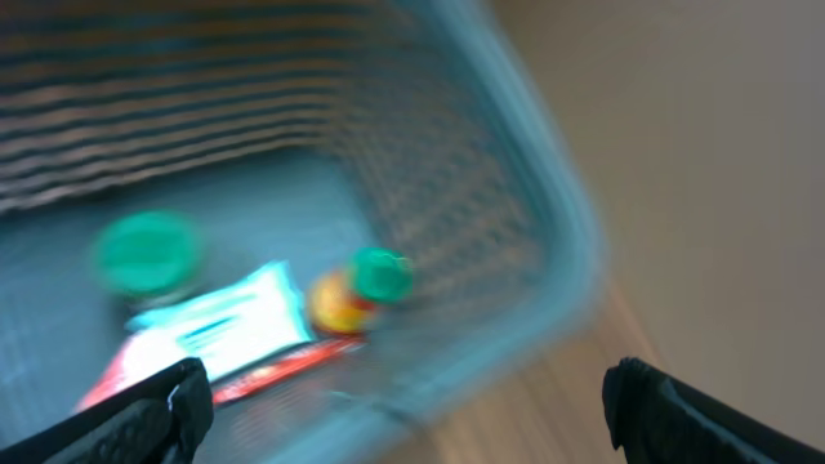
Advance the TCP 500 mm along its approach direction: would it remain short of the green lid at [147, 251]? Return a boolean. false
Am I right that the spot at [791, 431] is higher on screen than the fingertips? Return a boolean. false
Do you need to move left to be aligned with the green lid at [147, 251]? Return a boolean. true
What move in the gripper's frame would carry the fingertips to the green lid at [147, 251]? 217 mm left; 91 mm down; 225 mm forward
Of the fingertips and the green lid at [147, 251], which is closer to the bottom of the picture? the fingertips
